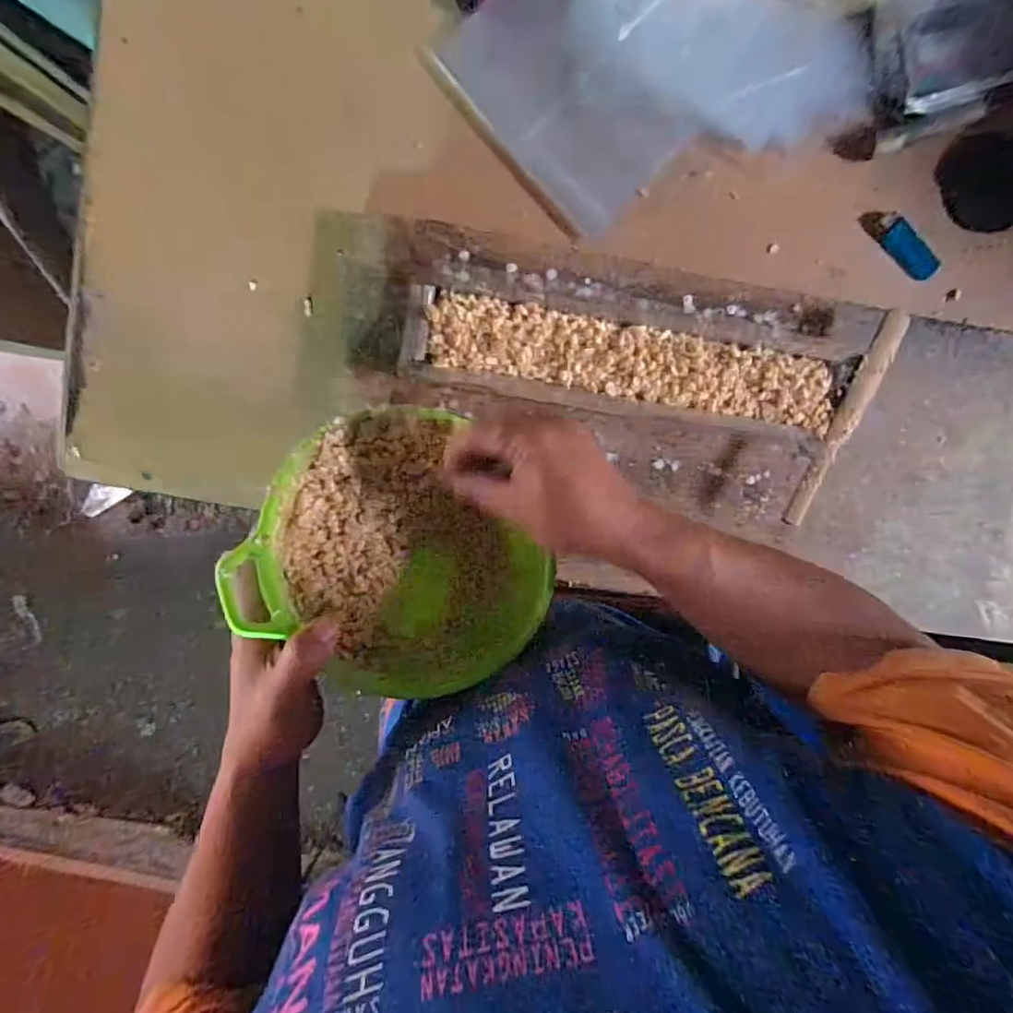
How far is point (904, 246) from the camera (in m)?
0.54
